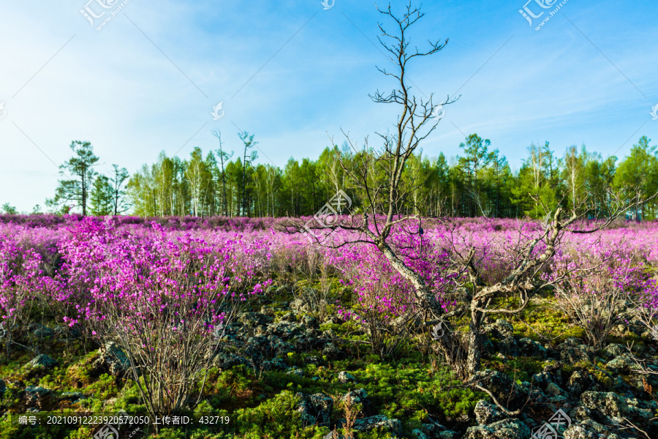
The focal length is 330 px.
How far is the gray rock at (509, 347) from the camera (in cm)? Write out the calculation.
Endpoints: (497, 346), (518, 346)
Physical size ≈ 29.4 cm
Apparent size = 518 - 497 = 21 px
Distance from the camera = focal length · physical size / apparent size = 330 · 29.4 / 21 = 462.0 cm
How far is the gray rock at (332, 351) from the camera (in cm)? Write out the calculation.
Endpoints: (322, 352), (342, 352)
Physical size ≈ 28.5 cm
Apparent size = 342 - 322 = 20 px
Distance from the camera = focal length · physical size / apparent size = 330 · 28.5 / 20 = 470.2 cm
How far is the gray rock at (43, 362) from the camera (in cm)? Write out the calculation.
Endpoints: (29, 361), (57, 364)
Physical size ≈ 35.3 cm
Apparent size = √((57 - 29)² + (364 - 361)²) = 28 px
Distance from the camera = focal length · physical size / apparent size = 330 · 35.3 / 28 = 416.0 cm
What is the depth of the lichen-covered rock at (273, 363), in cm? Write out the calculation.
Endpoints: (262, 364), (286, 362)
Physical size ≈ 29.9 cm
Apparent size = √((286 - 262)² + (364 - 362)²) = 24 px
Distance from the camera = focal length · physical size / apparent size = 330 · 29.9 / 24 = 411.1 cm
